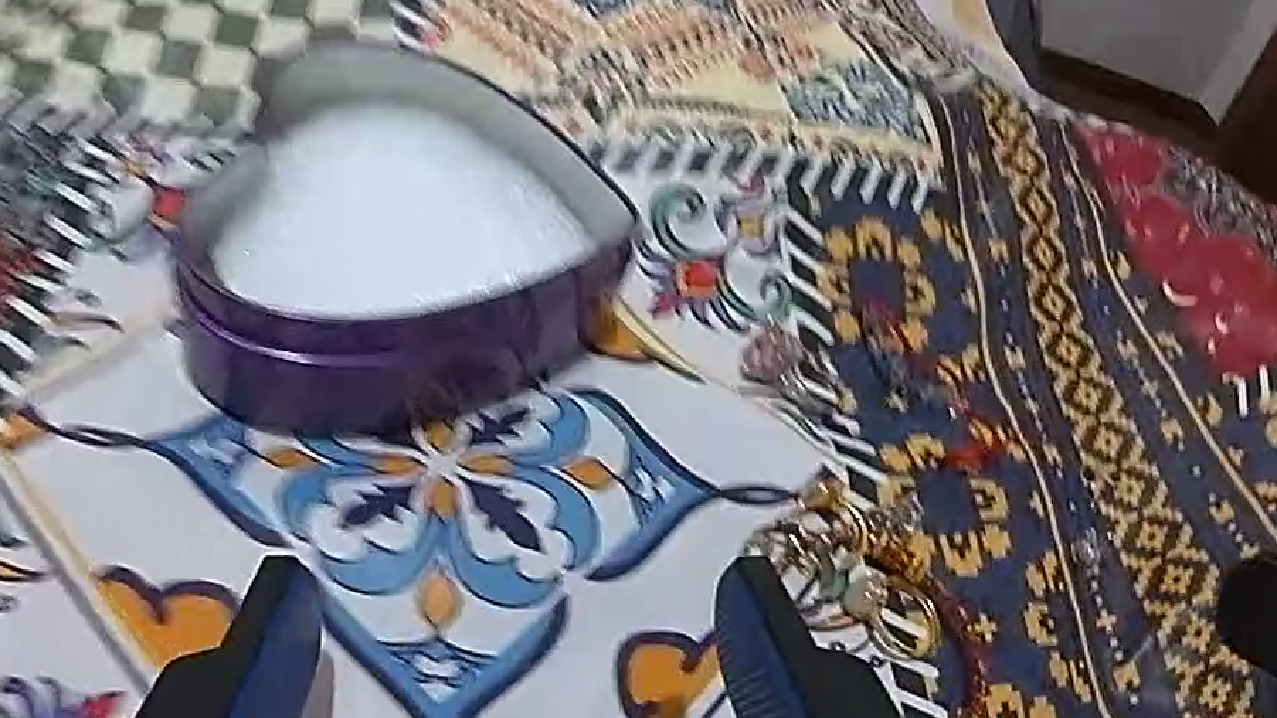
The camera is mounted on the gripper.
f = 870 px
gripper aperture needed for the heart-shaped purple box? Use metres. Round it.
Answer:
0.09 metres
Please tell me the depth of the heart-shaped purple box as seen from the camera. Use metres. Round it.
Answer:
0.17 metres
